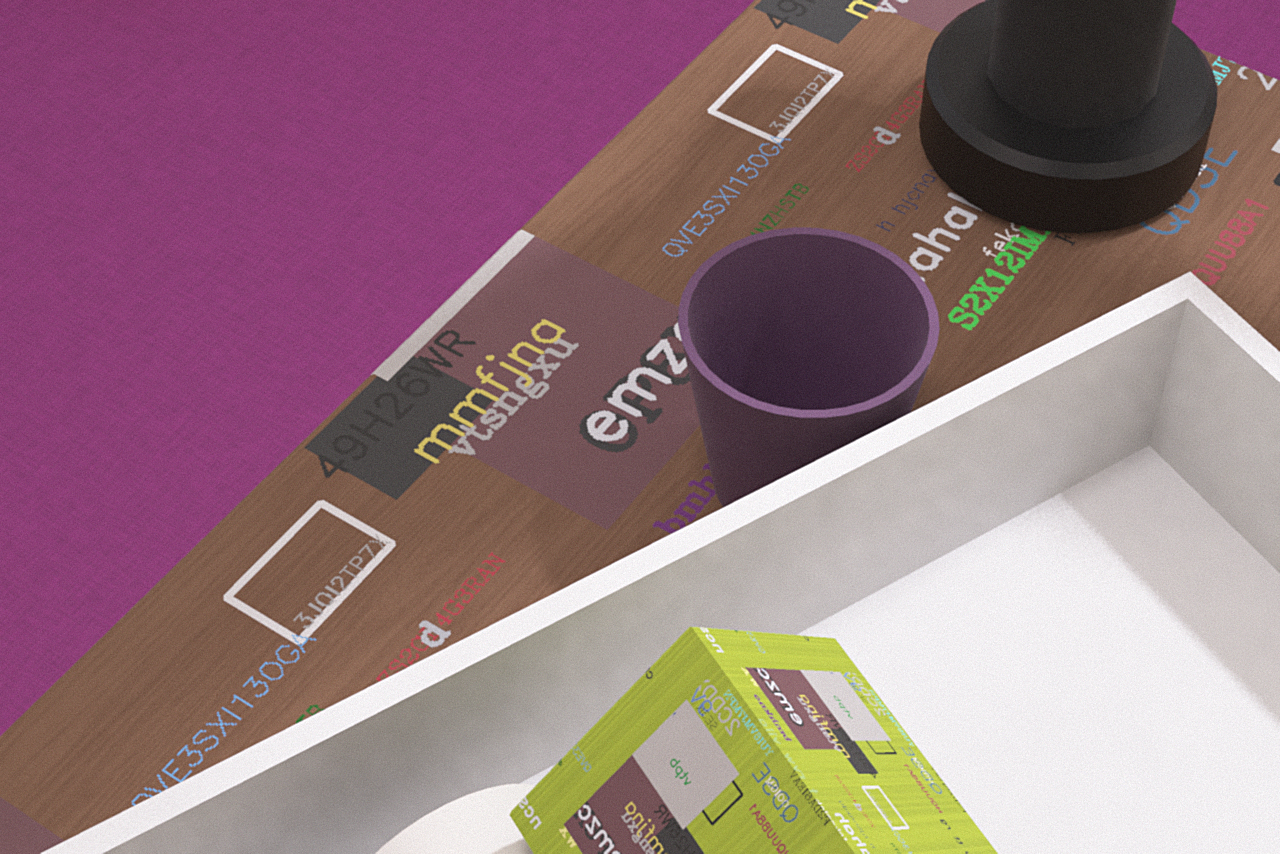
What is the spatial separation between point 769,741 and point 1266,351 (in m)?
0.250

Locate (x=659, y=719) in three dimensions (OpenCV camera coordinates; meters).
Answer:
(0.005, 0.071, 0.539)

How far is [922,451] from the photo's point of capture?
67.1 centimetres

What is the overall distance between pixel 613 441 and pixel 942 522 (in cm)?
12.0

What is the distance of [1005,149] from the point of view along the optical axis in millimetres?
804

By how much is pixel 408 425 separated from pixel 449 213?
121.0 cm

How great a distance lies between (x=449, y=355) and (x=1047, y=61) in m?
0.237

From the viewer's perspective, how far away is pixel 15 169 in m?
1.997

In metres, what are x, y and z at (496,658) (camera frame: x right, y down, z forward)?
(-0.040, 0.064, 0.616)

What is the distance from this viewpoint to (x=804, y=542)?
66.8 centimetres

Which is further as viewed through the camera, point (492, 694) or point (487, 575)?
point (487, 575)

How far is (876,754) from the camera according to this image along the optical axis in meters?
0.555

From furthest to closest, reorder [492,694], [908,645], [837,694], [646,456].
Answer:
[646,456], [908,645], [492,694], [837,694]

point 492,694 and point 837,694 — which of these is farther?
point 492,694

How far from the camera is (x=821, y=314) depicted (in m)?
0.736

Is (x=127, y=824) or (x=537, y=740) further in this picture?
(x=537, y=740)

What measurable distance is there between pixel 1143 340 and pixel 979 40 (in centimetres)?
18.7

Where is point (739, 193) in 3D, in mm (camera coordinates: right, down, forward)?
(38, -88, 840)

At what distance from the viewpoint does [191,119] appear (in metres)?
2.039

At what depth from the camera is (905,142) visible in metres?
0.858

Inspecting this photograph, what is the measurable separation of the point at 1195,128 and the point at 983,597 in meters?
0.212

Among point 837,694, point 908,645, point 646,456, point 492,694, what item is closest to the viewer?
point 837,694

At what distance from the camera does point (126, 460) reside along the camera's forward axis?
5.827ft
